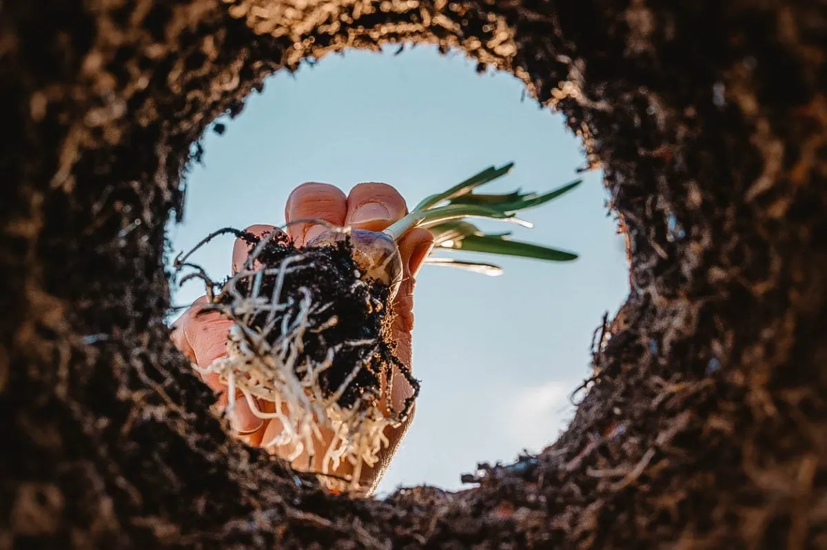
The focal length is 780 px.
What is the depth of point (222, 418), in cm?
19.7
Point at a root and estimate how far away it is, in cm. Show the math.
Location: (298, 373)
Edge pixels: (224, 230), (360, 488)
Size in the image = sqrt((360 - 224)^2 + (488 - 230)^2) = 292 px
True size: about 8.5 cm
Distance = focal length * true size / size in the image = 780 * 8.5 / 292 = 22.7 cm
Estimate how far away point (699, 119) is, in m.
0.164
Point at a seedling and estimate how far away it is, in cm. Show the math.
Location: (343, 322)
Edge pixels: (253, 409), (508, 170)
Size in the image = sqrt((508 - 253)^2 + (409 - 170)^2) = 349 px
True size: about 11.0 cm
Distance = focal length * true size / size in the image = 780 * 11.0 / 349 = 24.6 cm
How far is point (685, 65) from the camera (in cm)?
16.3
